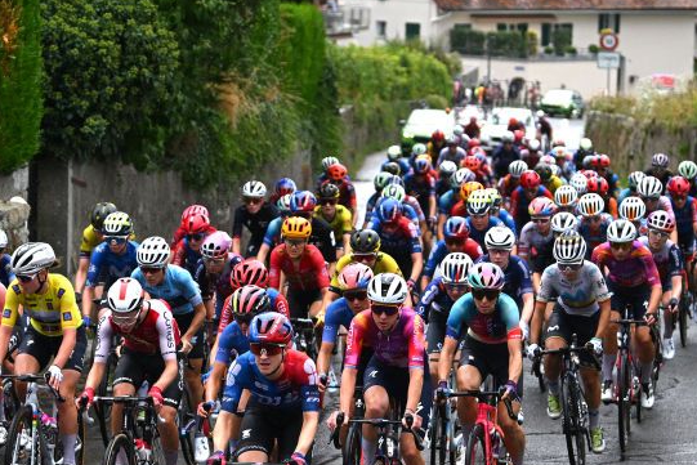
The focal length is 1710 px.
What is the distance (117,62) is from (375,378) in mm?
12002

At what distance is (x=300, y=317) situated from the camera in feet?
50.6

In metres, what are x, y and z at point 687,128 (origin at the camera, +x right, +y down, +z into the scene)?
(8.25, -2.54, 41.71)

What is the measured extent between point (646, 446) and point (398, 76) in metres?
53.5

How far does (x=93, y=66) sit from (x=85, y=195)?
1713 millimetres

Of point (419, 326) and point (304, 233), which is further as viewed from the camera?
point (304, 233)

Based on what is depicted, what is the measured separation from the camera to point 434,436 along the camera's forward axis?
12.0 m

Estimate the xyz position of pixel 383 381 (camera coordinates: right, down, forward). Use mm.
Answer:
(220, 948, 10829)

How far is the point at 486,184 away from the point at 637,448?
10124 mm

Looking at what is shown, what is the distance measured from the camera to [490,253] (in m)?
12.9

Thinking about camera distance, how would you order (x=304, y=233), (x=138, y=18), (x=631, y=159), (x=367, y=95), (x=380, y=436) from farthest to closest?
(x=367, y=95) → (x=631, y=159) → (x=138, y=18) → (x=304, y=233) → (x=380, y=436)

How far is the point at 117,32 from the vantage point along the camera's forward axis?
72.1ft

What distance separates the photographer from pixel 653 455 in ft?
45.7

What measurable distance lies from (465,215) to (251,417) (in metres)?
10.4

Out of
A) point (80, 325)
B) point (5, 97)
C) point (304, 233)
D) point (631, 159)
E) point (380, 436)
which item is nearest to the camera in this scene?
point (380, 436)

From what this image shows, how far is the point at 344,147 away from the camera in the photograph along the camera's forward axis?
159 ft

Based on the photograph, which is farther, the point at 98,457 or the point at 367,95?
the point at 367,95

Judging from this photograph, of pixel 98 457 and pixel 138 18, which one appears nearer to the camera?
pixel 98 457

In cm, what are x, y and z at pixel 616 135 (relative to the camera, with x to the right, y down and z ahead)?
(769, -277, 4914)

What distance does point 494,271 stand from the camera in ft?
36.8

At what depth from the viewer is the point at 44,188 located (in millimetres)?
21710

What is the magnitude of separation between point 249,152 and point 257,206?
470 inches

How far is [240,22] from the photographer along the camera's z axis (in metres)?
27.3
